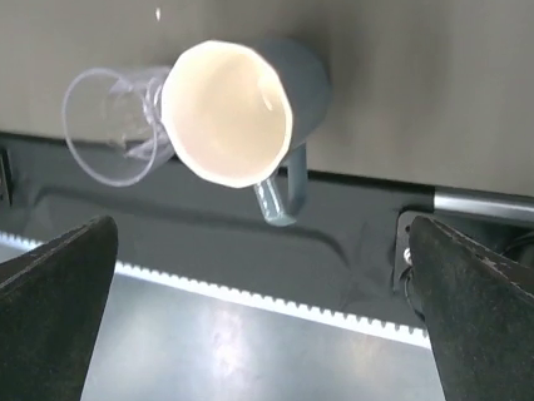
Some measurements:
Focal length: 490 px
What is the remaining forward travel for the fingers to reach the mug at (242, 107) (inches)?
6.1in
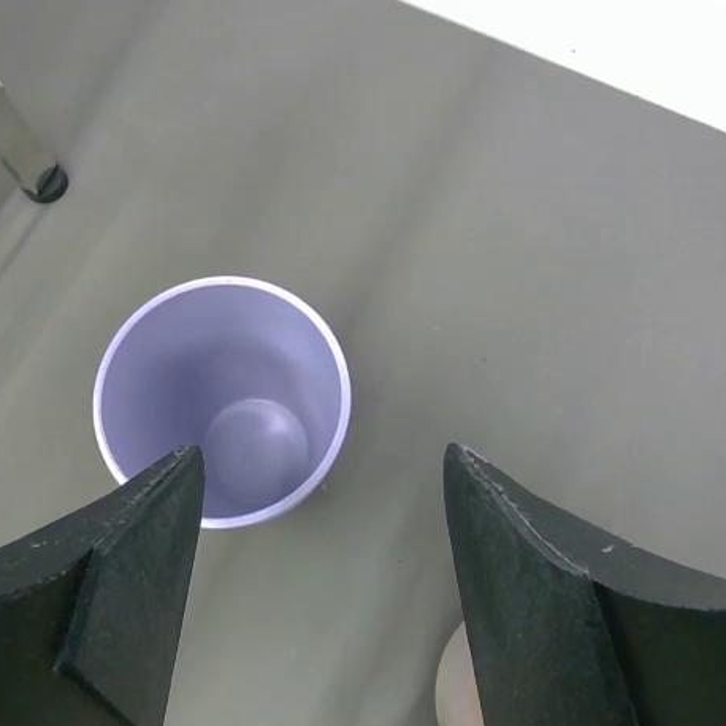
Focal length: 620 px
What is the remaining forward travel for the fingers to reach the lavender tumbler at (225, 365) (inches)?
3.4in
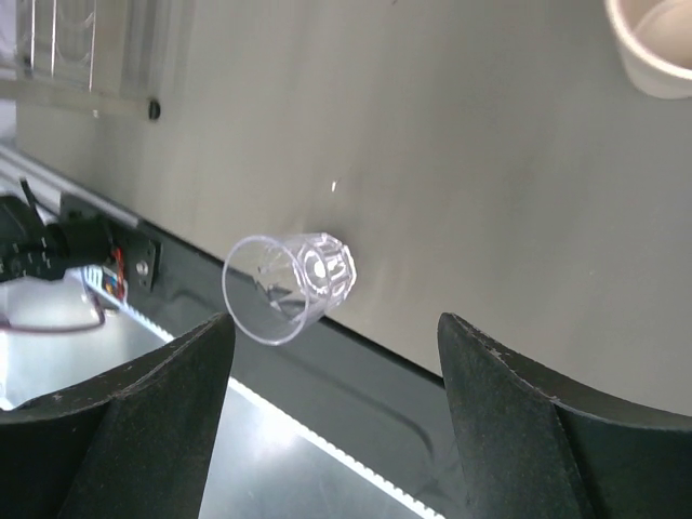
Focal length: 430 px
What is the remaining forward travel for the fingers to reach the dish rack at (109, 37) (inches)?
13.2in
